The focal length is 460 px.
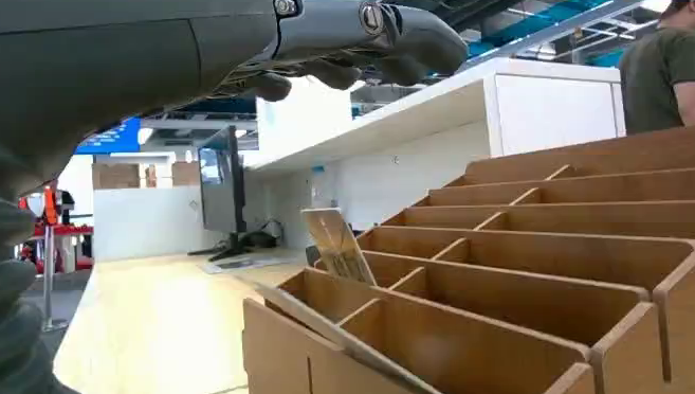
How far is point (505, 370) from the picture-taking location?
13.2 cm

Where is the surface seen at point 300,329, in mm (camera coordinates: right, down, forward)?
(-19, 55, 189)

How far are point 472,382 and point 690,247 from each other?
0.074 m

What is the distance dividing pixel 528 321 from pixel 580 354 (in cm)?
4.1

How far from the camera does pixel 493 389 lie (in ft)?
0.447

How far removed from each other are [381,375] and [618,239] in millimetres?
86

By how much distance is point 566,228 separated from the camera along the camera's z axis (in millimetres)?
187

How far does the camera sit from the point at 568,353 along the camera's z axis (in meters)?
0.112

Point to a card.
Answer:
(340, 244)

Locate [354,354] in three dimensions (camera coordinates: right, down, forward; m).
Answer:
(0.003, 0.053, 0.153)

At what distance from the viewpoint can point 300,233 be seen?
57.56 inches

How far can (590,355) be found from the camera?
0.343 feet

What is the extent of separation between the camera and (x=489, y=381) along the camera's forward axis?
0.452ft

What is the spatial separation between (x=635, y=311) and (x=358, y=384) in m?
0.084

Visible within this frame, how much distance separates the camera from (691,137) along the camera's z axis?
18.8 cm
